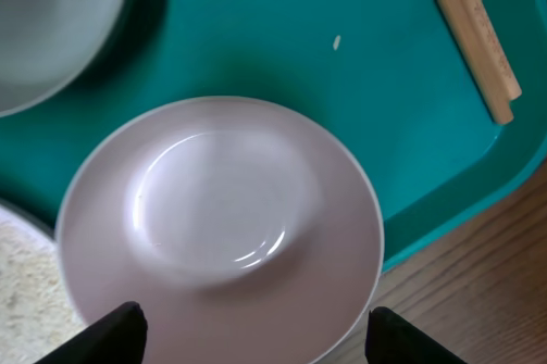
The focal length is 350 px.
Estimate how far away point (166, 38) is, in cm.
15.1
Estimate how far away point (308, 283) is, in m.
0.161
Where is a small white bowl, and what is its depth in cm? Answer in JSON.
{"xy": [219, 226], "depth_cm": 16.9}
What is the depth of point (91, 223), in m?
0.139
